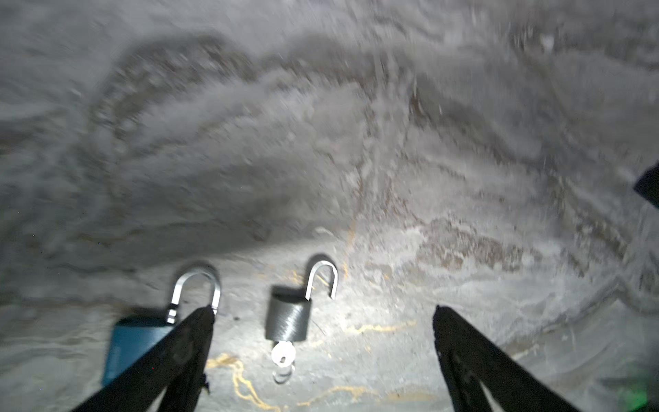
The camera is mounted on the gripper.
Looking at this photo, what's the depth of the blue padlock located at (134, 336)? about 14.8cm
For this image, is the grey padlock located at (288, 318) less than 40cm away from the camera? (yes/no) yes
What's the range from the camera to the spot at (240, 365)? about 17.2cm
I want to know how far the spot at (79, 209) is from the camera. about 15.7cm
